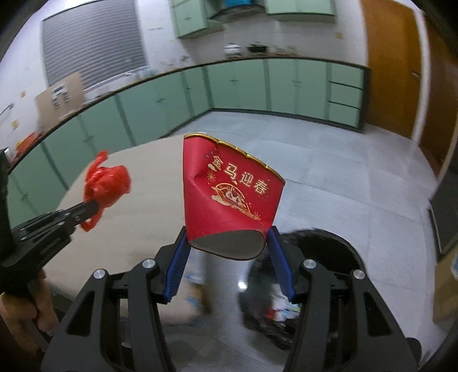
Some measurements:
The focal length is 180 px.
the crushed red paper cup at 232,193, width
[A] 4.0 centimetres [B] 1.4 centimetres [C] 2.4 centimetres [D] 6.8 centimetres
D
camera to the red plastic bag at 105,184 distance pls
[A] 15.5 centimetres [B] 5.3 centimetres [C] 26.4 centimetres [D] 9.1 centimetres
A
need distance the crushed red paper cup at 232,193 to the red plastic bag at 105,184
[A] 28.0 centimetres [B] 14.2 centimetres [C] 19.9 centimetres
B
